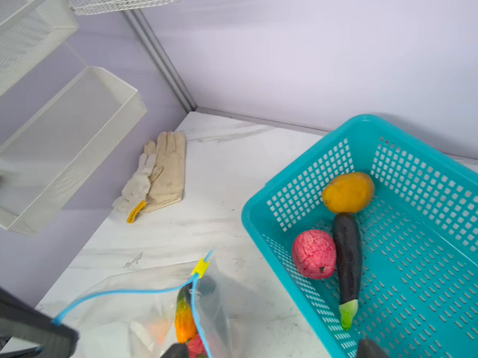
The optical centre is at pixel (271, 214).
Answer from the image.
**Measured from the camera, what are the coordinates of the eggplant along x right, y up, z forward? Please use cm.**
(11.4, -5.9, 36.8)

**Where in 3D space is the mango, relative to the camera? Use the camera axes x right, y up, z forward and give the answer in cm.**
(12.4, 2.8, 39.3)

